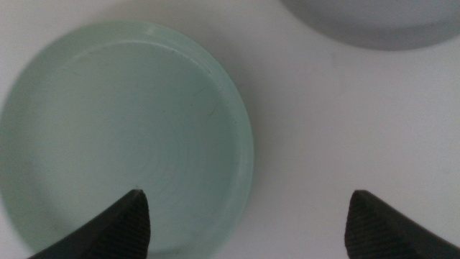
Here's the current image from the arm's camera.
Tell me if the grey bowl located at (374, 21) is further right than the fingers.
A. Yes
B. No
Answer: A.
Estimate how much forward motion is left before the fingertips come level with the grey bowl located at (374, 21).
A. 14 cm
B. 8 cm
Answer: A.
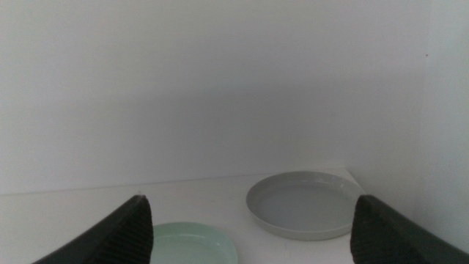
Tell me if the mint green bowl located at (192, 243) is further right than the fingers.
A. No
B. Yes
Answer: A.
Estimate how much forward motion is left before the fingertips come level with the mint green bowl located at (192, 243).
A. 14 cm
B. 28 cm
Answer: B.
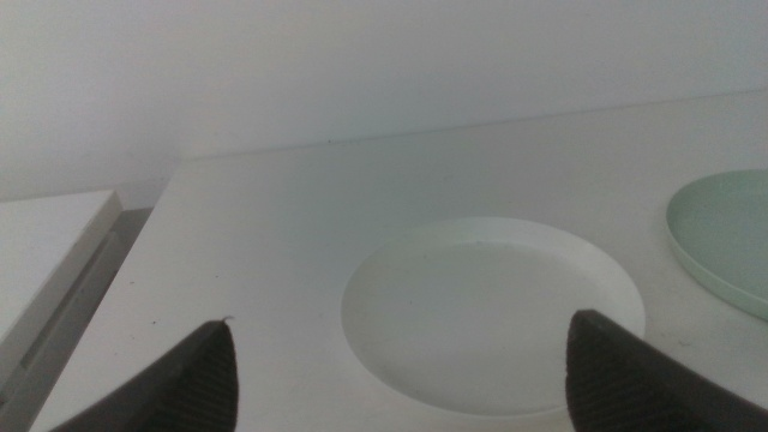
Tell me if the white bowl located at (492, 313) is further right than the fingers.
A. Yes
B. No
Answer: A.
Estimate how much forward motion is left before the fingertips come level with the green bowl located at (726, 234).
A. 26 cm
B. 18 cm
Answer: A.
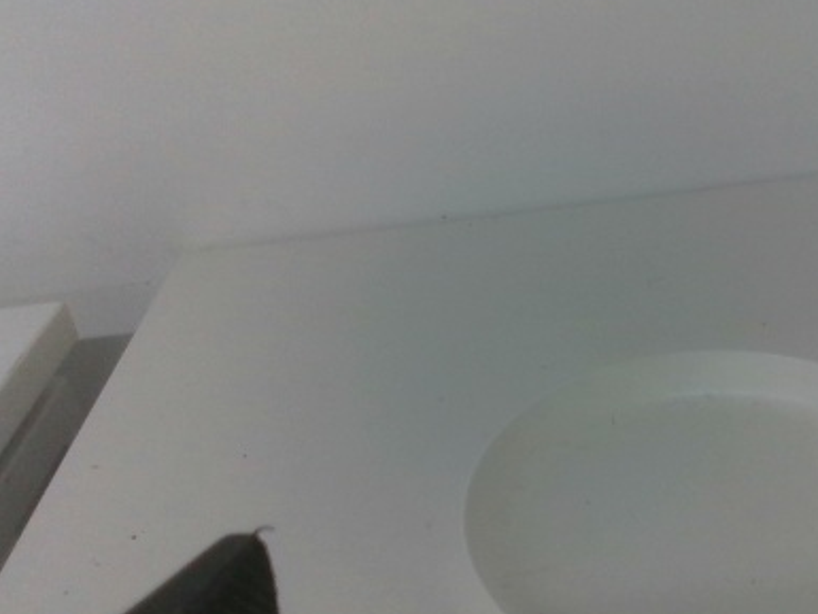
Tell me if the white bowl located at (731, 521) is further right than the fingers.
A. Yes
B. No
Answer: A.
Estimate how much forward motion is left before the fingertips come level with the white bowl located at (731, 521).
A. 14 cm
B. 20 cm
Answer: B.
